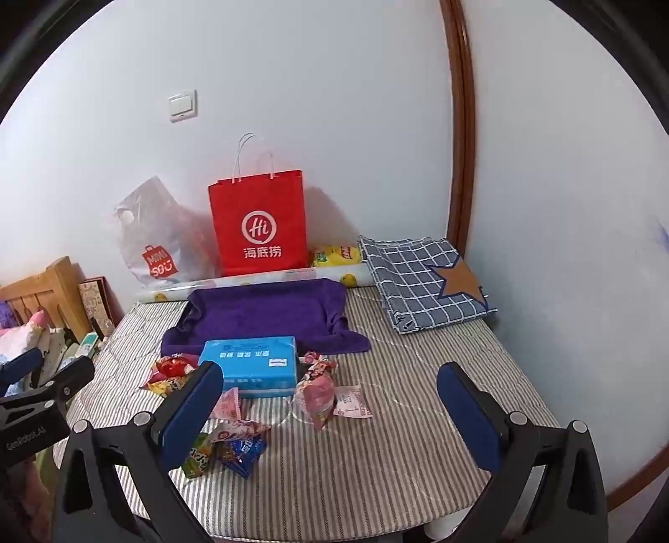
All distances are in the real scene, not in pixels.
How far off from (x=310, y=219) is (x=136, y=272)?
1.743ft

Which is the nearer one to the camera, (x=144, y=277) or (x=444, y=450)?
(x=444, y=450)

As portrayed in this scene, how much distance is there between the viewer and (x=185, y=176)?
60.1 cm

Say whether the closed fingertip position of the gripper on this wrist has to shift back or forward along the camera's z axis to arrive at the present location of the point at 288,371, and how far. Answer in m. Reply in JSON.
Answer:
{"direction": "forward", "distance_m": 0.216}

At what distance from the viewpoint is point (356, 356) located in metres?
0.444

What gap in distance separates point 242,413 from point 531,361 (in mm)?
614

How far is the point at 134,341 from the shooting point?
1.505 feet

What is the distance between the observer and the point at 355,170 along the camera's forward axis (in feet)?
2.166

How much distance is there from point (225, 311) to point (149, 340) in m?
0.202

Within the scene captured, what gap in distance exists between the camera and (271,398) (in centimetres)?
37.0

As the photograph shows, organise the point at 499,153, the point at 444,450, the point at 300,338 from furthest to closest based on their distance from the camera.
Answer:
the point at 499,153, the point at 300,338, the point at 444,450

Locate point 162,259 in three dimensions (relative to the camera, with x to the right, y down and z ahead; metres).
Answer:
(-0.435, -0.079, 0.560)

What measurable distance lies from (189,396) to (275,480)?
0.866ft

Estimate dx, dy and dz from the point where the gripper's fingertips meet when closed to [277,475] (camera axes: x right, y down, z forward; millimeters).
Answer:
(-67, 196, 129)

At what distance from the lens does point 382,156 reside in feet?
2.114

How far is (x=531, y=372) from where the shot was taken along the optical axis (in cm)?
44.7

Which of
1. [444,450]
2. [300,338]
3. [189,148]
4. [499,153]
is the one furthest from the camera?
[189,148]

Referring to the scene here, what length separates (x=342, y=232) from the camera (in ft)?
2.458

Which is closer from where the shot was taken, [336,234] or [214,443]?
[214,443]

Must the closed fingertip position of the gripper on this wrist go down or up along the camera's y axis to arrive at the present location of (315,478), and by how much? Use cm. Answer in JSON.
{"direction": "down", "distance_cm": 19.6}

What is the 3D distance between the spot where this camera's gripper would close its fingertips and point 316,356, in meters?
0.267

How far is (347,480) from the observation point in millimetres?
253

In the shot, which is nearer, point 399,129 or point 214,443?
point 214,443

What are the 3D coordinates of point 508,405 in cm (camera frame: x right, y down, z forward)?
(29.2, 18.9, 31.6)

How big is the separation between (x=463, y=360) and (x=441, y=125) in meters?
0.653

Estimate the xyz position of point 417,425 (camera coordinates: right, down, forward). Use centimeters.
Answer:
(12.3, 19.3, 31.6)

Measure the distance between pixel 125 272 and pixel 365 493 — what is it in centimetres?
97.0
